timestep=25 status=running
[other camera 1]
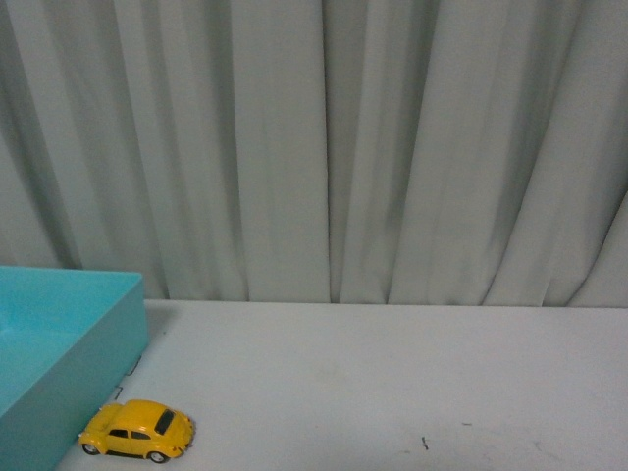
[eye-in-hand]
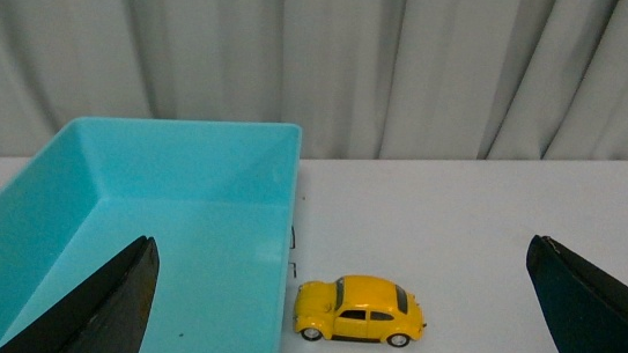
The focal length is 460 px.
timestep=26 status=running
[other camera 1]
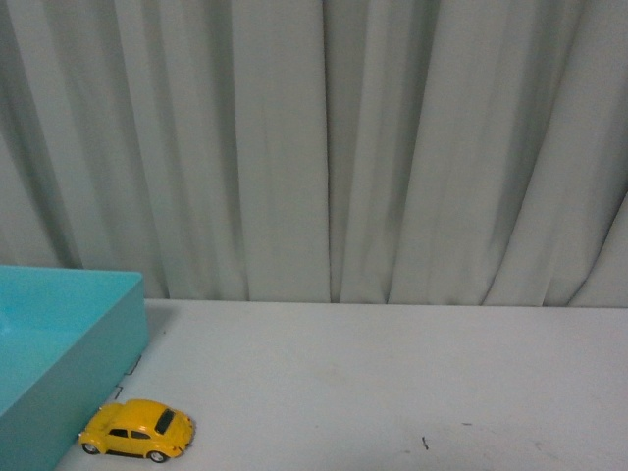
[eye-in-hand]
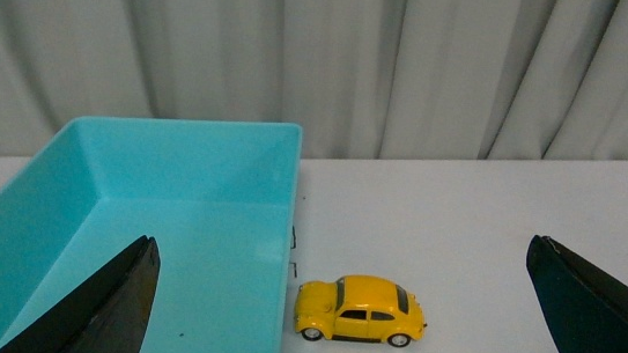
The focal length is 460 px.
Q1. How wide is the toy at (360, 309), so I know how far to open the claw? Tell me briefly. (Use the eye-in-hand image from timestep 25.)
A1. Close to 0.051 meters.

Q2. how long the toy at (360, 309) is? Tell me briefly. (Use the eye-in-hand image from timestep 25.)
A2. Somewhere around 0.104 meters.

